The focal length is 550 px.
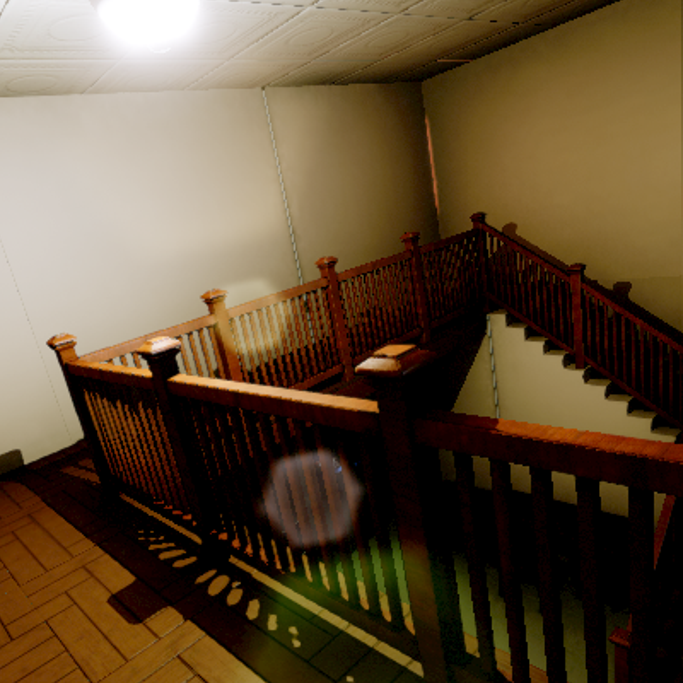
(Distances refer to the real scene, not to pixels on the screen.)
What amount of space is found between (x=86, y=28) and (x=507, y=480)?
363 centimetres

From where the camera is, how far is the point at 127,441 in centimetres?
282

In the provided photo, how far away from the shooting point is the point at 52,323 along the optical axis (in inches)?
173

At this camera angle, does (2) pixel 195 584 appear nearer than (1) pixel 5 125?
Yes

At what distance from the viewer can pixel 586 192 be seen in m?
6.89

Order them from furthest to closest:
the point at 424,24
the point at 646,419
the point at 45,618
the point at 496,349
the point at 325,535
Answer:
the point at 496,349, the point at 646,419, the point at 424,24, the point at 45,618, the point at 325,535

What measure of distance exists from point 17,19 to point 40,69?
85cm

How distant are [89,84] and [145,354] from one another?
10.8 feet

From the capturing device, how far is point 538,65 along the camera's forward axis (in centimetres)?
687

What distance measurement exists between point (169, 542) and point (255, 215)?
13.1 feet

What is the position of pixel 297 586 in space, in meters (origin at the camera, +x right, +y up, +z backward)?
(-0.17, -0.93, -1.97)

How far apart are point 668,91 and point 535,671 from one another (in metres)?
6.23

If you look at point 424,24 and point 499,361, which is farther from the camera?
point 499,361

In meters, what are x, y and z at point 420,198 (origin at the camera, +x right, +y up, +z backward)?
(1.03, 1.92, -7.97)

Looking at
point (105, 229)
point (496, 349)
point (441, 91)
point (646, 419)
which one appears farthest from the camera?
point (441, 91)

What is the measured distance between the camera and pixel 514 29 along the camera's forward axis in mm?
6309

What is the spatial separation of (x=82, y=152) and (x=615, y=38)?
5457mm

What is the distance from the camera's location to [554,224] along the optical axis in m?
7.22

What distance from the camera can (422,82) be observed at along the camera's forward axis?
7.87 m

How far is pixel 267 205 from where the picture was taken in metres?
6.03

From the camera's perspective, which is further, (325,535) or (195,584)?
(195,584)

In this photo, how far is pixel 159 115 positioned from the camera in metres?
5.10

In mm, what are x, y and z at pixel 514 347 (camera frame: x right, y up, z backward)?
(1855, -103, -6306)
